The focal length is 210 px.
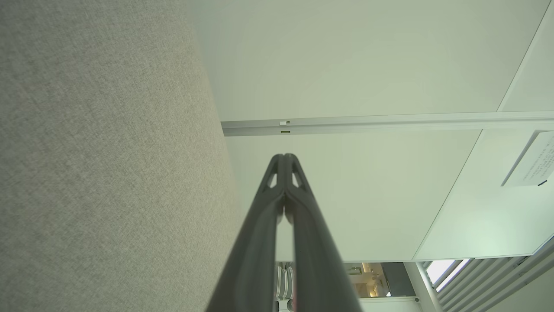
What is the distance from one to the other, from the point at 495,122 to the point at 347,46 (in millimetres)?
575

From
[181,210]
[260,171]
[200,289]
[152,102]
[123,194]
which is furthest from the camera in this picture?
[260,171]

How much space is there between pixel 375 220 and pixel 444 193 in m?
0.322

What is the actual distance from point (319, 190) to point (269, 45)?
0.633 meters

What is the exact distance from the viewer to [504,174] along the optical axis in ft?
2.671

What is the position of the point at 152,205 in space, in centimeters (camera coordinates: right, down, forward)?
(-12.6, 5.8, 21.1)

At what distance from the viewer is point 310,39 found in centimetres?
60.4

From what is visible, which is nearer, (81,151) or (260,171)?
(81,151)

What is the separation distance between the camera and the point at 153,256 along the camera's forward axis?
211mm

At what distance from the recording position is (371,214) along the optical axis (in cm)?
102.5

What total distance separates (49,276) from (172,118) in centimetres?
17.3

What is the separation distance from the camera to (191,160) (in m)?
0.293

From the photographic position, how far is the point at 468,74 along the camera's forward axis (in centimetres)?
61.3

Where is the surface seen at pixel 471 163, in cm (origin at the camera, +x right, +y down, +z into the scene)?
(75.8, 5.8, 79.6)

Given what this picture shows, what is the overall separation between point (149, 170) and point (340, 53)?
59.7cm

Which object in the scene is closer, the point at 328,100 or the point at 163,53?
the point at 163,53

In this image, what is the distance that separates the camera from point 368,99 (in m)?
0.688

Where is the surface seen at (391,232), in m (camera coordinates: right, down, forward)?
(0.596, 0.442, 1.085)

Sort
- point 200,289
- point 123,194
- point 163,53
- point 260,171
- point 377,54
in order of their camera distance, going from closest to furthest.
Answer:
point 123,194 < point 163,53 < point 200,289 < point 377,54 < point 260,171

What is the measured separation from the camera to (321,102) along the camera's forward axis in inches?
27.97

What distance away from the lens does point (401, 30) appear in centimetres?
56.7

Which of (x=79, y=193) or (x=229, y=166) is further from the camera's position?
(x=229, y=166)

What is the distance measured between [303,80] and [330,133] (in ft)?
0.725
